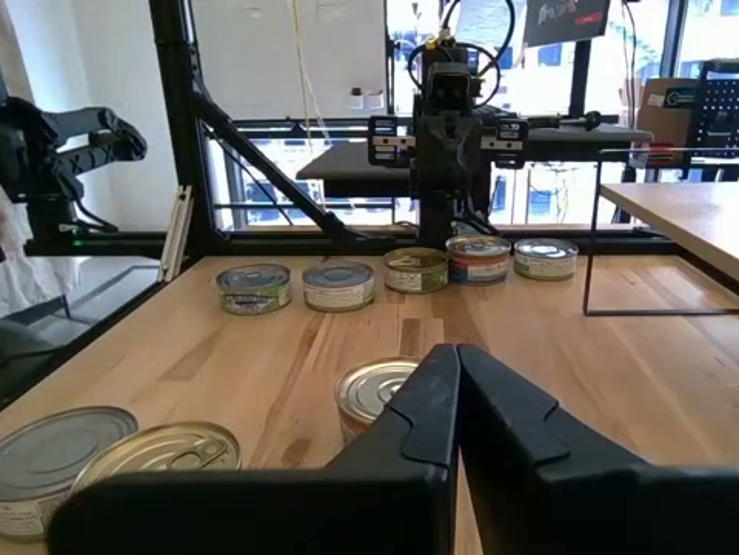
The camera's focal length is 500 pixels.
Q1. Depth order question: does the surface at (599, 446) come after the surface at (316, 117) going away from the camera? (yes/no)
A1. no

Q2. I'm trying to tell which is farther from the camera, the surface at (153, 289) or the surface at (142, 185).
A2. the surface at (142, 185)

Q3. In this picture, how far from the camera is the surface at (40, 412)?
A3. 41.6 cm

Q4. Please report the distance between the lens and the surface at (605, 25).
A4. 84.3 cm

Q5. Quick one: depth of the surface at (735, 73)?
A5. 188.2 cm

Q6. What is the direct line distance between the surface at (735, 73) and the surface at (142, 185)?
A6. 287.4 cm

